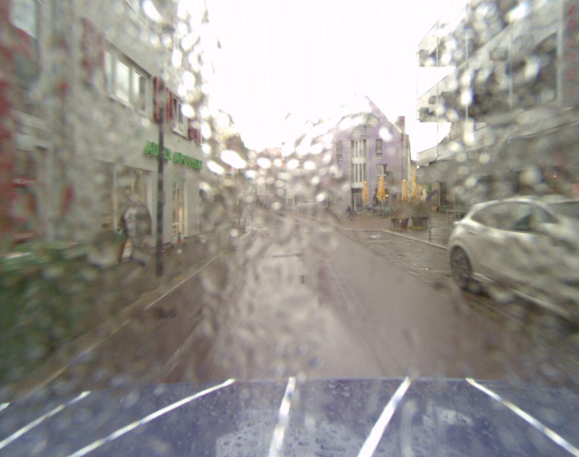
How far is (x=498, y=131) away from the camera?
13.4 metres

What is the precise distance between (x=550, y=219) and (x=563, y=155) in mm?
7330

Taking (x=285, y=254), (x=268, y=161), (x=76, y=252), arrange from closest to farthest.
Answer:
(x=76, y=252) → (x=285, y=254) → (x=268, y=161)

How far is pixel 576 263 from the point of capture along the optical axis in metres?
3.45

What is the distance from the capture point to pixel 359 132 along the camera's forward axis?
38728 mm

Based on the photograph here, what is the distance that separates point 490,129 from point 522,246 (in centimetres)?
1198

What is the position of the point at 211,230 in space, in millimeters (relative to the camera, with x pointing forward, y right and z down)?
(15854, -3565, 47)

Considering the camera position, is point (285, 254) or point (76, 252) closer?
point (76, 252)

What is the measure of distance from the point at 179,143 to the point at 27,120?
5865 millimetres

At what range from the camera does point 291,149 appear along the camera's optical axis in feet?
194

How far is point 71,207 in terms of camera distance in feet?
21.7

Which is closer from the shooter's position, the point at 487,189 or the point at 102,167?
the point at 102,167

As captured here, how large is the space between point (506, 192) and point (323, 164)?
24351mm

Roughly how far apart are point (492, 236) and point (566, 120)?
707 cm

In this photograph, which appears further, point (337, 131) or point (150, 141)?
point (337, 131)

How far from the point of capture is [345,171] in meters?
39.6

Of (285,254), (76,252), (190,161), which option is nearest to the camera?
(76,252)

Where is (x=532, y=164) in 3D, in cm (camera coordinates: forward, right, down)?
(1062, 764, -203)

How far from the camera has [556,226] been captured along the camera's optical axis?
3.81 meters

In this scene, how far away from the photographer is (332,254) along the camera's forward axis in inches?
411

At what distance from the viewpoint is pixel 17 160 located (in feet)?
19.5

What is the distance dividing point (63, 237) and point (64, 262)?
3.53 metres

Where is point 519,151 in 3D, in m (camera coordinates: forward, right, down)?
(11.15, 7.61, -2.57)
